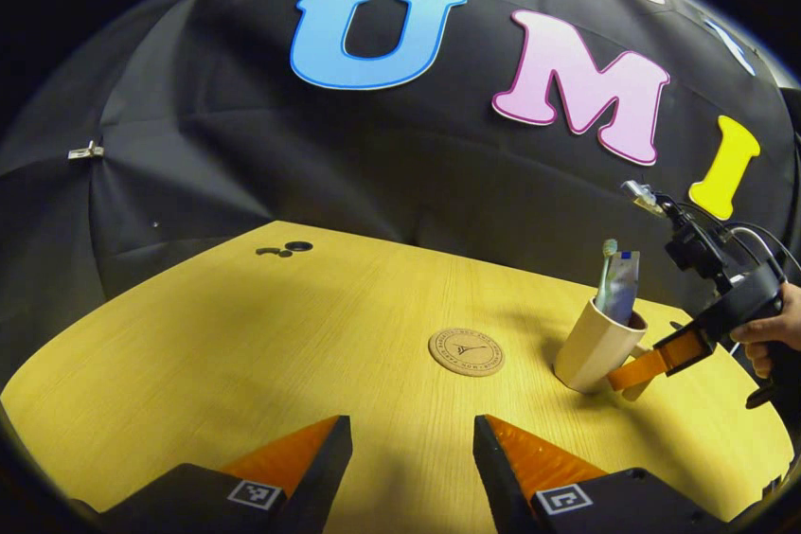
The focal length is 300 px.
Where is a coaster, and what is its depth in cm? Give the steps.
Location: (463, 349)
Opposite edges: (429, 342), (503, 361)
Span in pixels = sqrt((503 - 429)^2 + (361 - 342)^2) = 76 px
Actual span ≈ 8.9 cm
Distance from the camera = focal length * actual span / span in pixels = 300 * 8.9 / 76 = 35.1 cm
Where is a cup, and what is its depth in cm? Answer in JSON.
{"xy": [602, 340], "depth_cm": 26.5}
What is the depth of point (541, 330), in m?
0.41
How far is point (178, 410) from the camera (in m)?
0.17
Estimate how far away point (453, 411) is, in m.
0.25
